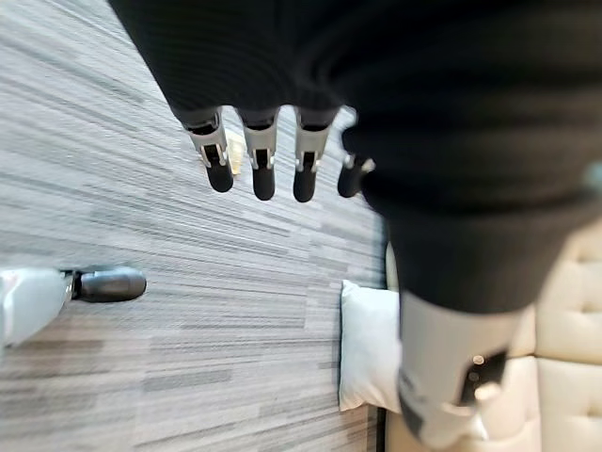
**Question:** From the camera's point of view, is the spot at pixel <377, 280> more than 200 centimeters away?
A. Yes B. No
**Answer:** B. No

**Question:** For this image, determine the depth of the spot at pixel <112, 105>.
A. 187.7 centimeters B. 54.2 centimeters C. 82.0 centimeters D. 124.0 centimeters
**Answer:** B. 54.2 centimeters

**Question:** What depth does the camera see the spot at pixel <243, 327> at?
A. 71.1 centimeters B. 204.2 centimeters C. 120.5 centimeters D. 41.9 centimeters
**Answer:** A. 71.1 centimeters

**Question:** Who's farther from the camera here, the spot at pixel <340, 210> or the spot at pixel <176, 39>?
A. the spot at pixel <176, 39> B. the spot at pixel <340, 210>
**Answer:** B. the spot at pixel <340, 210>

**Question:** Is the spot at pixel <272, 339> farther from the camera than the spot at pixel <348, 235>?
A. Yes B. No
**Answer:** B. No

